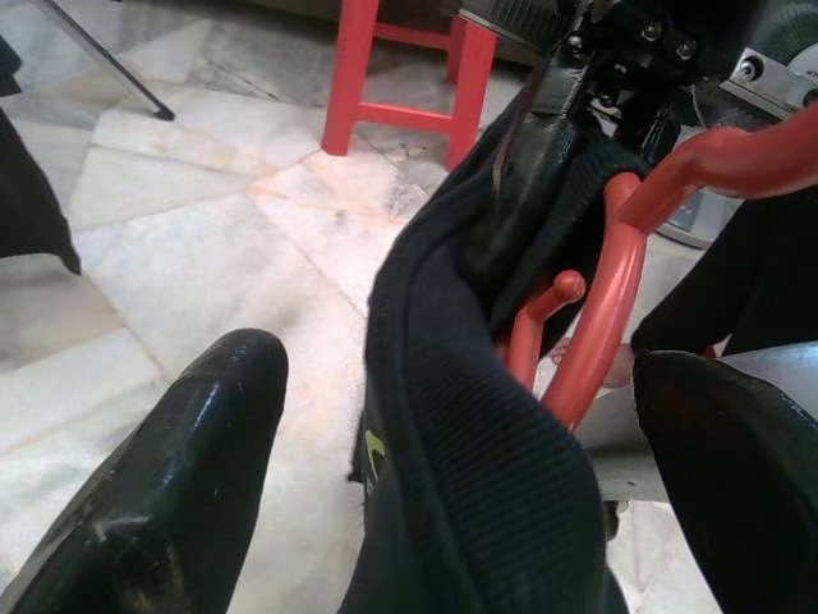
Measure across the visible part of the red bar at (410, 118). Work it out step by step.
Actual size ≈ 19.4 cm
Opposite edges: (358, 110), (450, 125)
Apparent size = √((450 − 358)² + (125 − 110)²) = 93 px
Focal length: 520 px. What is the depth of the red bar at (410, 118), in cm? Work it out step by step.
Depth = focal length × actual size ÷ apparent size = 520 × 19.4 ÷ 93 = 108.5 cm
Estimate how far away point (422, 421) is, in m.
0.083
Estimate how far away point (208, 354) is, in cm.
8.5
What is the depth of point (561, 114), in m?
0.124
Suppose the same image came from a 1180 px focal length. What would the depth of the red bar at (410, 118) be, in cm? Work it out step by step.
Depth = focal length × actual size ÷ apparent size = 1180 × 19.4 ÷ 93 = 246.2 cm
